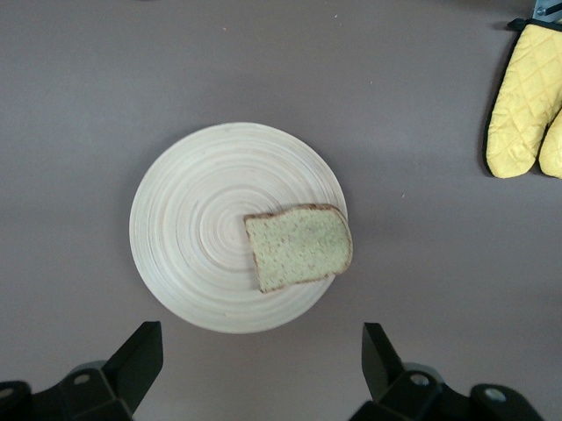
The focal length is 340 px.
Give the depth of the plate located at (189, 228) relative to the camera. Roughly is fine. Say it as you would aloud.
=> four hundred eighty millimetres
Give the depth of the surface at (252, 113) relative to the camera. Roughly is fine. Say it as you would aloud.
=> four hundred eighty-two millimetres
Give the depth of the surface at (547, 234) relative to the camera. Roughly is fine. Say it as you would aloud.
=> five hundred ninety-seven millimetres
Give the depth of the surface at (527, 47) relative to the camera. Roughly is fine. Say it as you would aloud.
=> five hundred nine millimetres
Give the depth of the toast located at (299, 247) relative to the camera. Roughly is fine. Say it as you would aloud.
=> four hundred eighty-six millimetres
